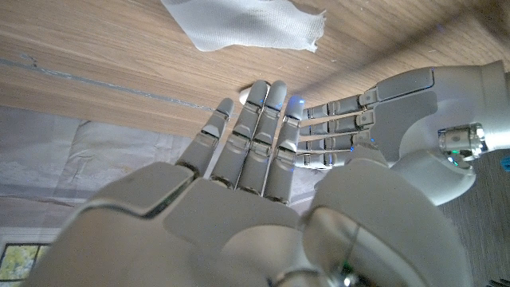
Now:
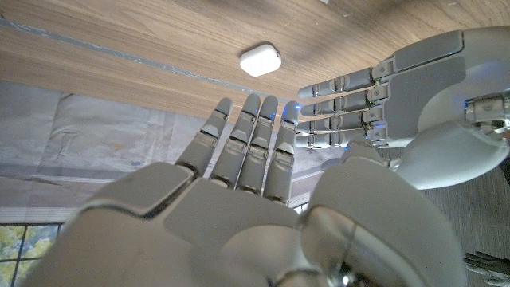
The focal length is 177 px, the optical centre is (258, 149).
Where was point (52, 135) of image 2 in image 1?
[69, 159]
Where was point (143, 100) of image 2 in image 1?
[153, 126]
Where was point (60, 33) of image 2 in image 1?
[82, 76]
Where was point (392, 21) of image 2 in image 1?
[378, 64]
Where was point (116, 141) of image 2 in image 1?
[126, 164]
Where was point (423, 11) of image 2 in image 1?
[406, 56]
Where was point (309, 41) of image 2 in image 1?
[302, 80]
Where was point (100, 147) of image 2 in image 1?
[111, 170]
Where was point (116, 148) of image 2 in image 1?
[126, 171]
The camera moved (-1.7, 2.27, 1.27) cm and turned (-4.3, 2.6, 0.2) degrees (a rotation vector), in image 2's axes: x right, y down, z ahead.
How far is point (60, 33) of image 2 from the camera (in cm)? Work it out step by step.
Match in image 1: (82, 76)
Lens distortion: small, but non-square pixels can throw off triangulation
Estimated depth ≈ 24.9 cm
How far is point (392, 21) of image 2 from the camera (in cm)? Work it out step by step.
Match in image 1: (378, 64)
Lens distortion: small, but non-square pixels can throw off triangulation
Estimated depth ≈ 20.4 cm
